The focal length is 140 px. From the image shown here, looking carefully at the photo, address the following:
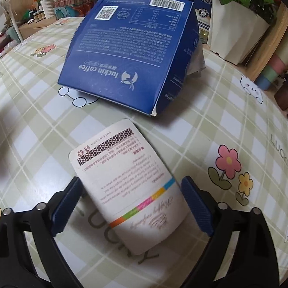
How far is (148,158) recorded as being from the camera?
117mm

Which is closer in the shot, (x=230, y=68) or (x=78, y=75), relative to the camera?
(x=78, y=75)

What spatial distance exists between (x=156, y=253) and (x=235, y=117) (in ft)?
0.65

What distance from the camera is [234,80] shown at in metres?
0.21

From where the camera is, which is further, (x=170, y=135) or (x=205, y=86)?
(x=205, y=86)

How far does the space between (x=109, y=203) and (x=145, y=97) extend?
92mm

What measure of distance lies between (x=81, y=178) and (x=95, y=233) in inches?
2.08

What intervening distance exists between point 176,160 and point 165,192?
1.43 inches

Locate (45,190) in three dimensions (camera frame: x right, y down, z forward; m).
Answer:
(-0.098, 0.048, 0.105)

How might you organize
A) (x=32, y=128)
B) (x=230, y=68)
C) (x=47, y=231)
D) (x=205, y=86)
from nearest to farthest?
(x=47, y=231) < (x=32, y=128) < (x=205, y=86) < (x=230, y=68)

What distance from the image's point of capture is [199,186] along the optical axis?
0.12m

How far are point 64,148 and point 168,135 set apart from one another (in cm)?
10.9

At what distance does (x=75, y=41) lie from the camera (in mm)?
109

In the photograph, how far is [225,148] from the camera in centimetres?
14.4

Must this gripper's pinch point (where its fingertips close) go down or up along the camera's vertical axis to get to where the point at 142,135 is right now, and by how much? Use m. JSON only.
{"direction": "up", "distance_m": 0.043}

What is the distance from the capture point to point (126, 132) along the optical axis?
124 mm

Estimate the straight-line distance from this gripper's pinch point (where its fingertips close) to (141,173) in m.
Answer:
0.02

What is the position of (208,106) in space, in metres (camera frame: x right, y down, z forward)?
(0.089, -0.050, 0.166)

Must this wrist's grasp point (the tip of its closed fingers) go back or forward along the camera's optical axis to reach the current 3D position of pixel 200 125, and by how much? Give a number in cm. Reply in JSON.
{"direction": "forward", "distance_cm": 2.2}

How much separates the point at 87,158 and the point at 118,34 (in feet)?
0.42

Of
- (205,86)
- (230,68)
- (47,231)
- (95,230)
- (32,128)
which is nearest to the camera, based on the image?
(47,231)

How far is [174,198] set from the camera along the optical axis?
0.363 feet

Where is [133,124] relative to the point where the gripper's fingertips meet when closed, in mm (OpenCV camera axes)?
(-1, -56, 13)

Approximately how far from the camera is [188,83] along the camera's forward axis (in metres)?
0.18

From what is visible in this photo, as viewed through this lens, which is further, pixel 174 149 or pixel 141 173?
pixel 174 149

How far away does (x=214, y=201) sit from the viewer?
0.248 ft

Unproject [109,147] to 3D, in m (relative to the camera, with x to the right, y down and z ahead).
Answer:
(-0.029, 0.004, 0.115)
